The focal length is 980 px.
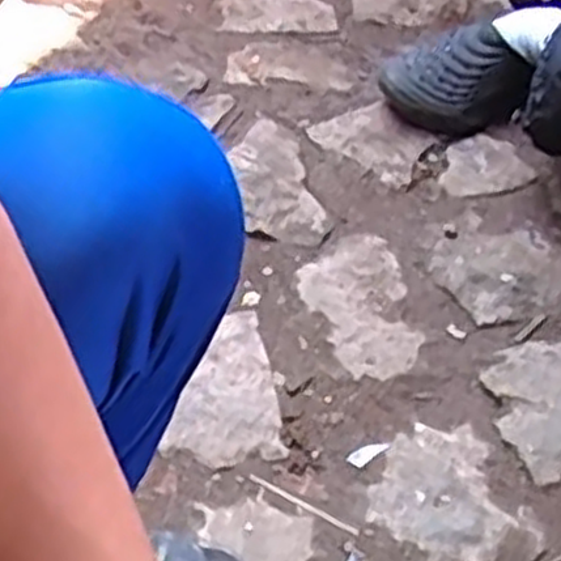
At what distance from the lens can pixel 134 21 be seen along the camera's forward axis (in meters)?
1.331

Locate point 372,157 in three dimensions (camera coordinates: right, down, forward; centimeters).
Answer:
(11.1, -15.0, 120.4)

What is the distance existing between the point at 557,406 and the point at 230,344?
335 mm

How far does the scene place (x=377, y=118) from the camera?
1.237 m

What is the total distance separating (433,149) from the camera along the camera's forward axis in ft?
3.986

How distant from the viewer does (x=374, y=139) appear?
1220 mm

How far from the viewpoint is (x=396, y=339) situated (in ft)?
3.436

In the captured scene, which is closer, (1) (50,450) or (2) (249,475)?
(1) (50,450)

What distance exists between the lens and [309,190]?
1185 millimetres

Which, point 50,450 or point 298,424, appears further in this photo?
point 298,424

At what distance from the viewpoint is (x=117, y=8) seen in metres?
1.350

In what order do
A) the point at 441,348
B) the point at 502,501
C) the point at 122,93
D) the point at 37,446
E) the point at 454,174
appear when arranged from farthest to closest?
1. the point at 454,174
2. the point at 441,348
3. the point at 502,501
4. the point at 122,93
5. the point at 37,446

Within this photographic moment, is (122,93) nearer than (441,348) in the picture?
Yes

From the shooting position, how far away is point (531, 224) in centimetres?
114.2

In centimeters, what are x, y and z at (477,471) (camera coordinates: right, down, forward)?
(18.9, 18.4, 95.0)

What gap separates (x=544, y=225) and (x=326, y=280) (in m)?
0.274

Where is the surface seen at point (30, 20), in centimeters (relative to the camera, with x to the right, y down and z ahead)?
(-34.4, -35.7, 133.0)

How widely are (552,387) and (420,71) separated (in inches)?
17.31

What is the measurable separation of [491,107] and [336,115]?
19.4cm

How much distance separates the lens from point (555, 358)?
1.028 meters

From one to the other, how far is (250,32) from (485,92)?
33.3 centimetres

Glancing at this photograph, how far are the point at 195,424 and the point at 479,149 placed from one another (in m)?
0.531

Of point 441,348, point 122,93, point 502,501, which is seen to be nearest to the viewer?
point 122,93
